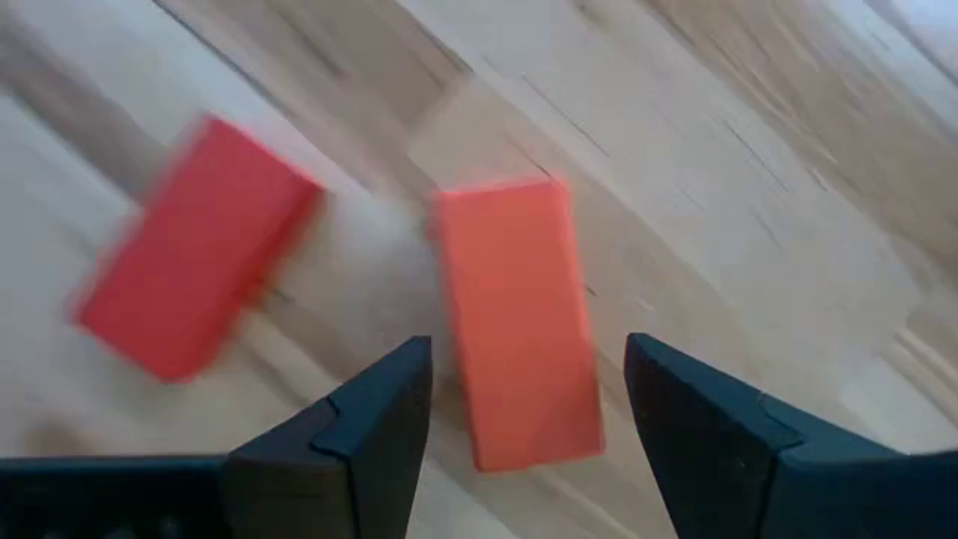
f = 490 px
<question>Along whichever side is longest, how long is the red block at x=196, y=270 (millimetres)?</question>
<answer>Around 61 mm, longest side.</answer>
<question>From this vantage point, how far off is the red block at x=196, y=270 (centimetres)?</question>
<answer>About 11.6 cm from the camera.</answer>
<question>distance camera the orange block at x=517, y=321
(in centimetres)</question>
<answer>Roughly 10.0 cm.</answer>
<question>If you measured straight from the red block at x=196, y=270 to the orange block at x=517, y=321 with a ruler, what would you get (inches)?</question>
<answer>approx 3.1 in</answer>
